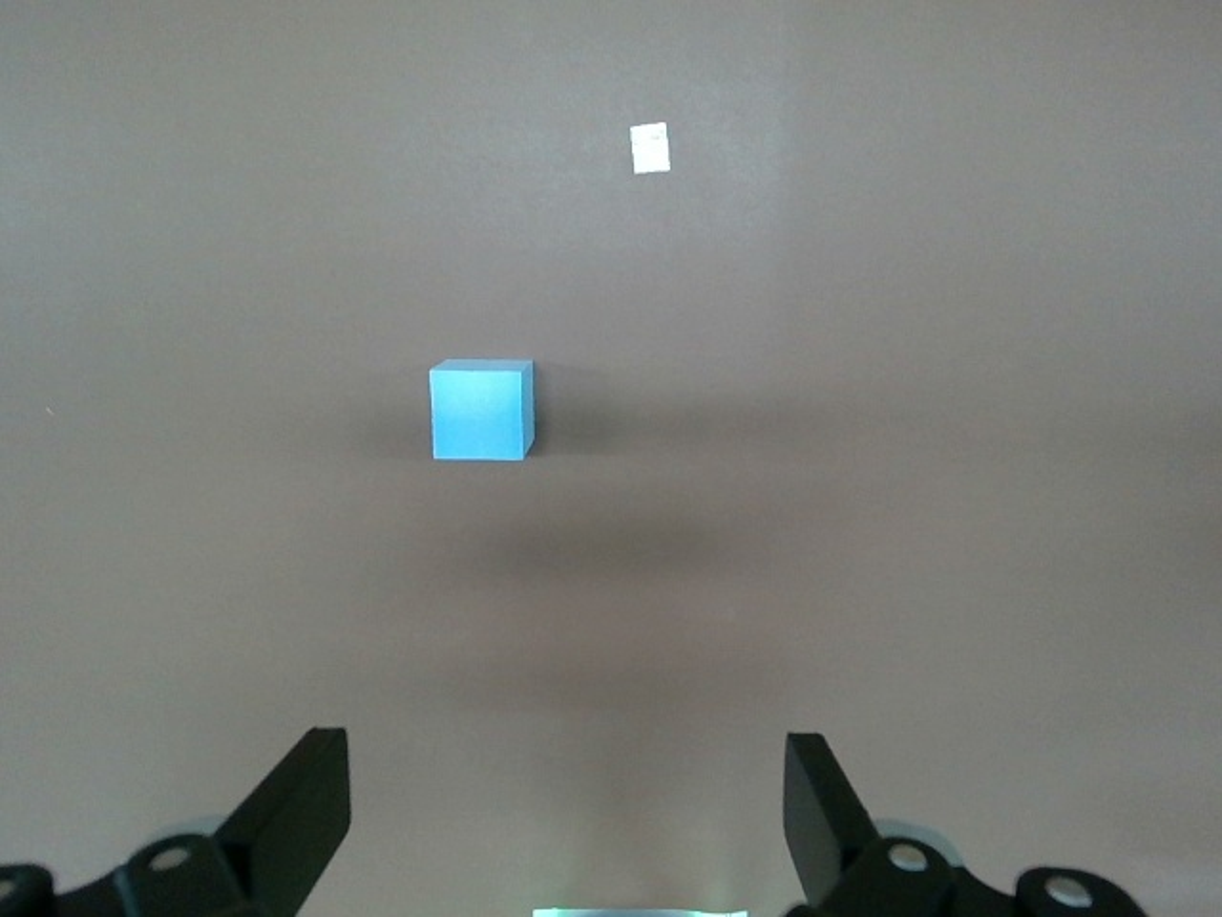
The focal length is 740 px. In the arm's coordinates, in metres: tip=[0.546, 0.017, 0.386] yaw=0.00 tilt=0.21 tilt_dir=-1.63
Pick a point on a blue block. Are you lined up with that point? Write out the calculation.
Blue block: pixel (482, 396)
Spot straight below the gripper: (608, 395)
Error right in the image ≈ -0.080 m
Error up in the image ≈ 0.013 m
Image right, in the arm's axes = (cos(yaw), sin(yaw)) = (cos(0.00), sin(0.00)) = (1.000, 0.000)
Image up, in the arm's axes = (-sin(yaw), cos(yaw)) = (0.000, 1.000)
Move = error right × image right + error up × image up = -0.080 × (1.000, 0.000) + 0.013 × (0.000, 1.000) = (-0.080, 0.013) m
Goal = tip + move = (0.546, 0.017) + (-0.080, 0.013) = (0.466, 0.030) m
Distance to move = √((-0.080)² + 0.013²) = 0.081 m
Lined up (within 0.02 m)? 0.081 ≥ 0.02, so no
